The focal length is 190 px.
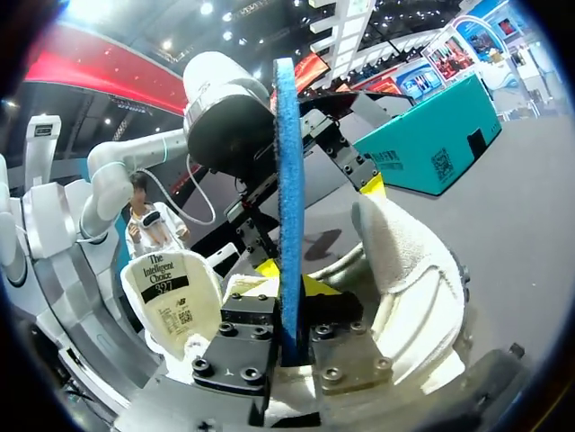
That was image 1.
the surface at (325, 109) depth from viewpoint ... 2.4 m
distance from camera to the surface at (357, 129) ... 2.3 m
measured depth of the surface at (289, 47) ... 4.4 m
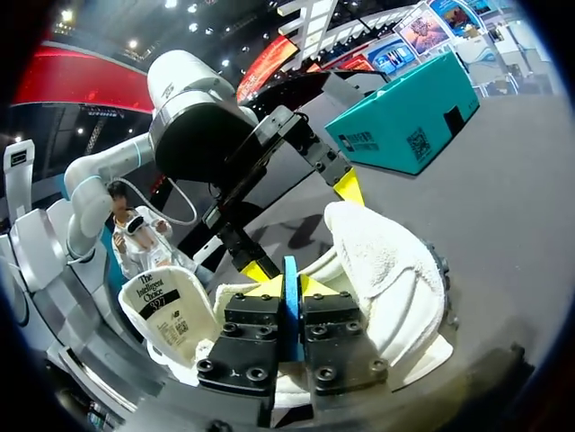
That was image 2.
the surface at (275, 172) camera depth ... 2.6 m
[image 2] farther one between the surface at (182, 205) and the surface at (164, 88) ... the surface at (182, 205)
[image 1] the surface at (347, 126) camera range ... 2.3 m
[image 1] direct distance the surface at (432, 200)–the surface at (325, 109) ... 2.5 m
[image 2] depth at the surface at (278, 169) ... 2.6 m
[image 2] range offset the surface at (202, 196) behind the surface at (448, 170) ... 2.3 m
